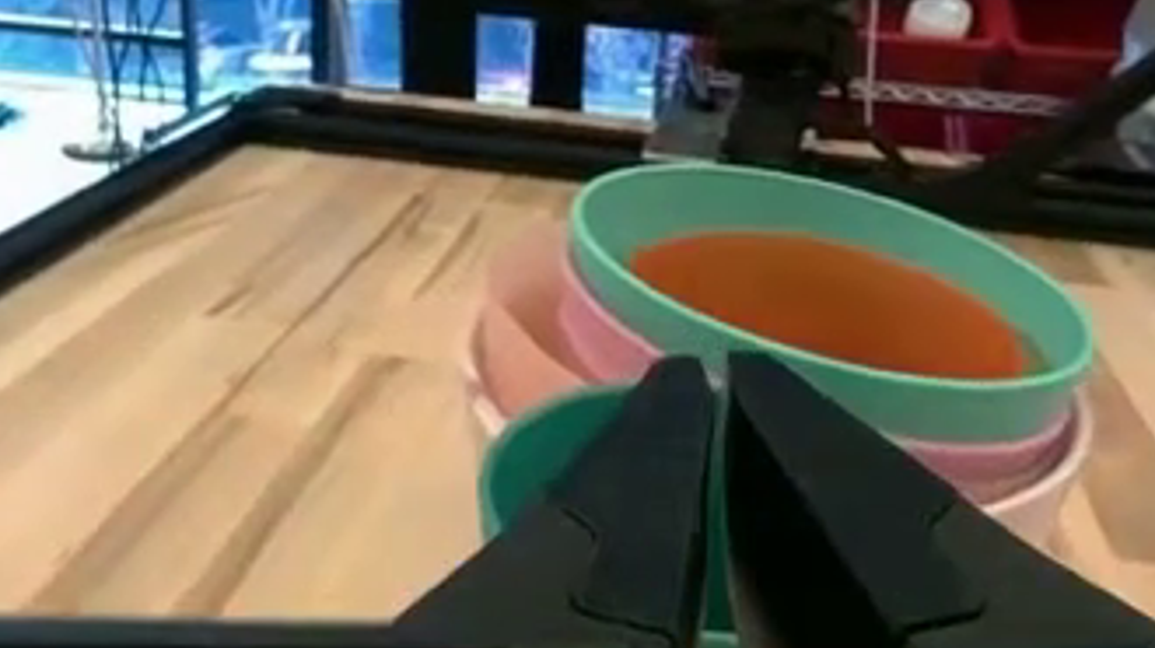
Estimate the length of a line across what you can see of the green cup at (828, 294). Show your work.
Physical size ~ 14.6 cm
Edge pixels: (574, 202), (1077, 385)
Size in pixels = sqrt((1077 - 574)**2 + (385 - 202)**2) = 535 px
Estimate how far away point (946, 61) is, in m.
2.182
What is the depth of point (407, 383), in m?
0.494
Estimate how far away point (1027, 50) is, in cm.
214.5
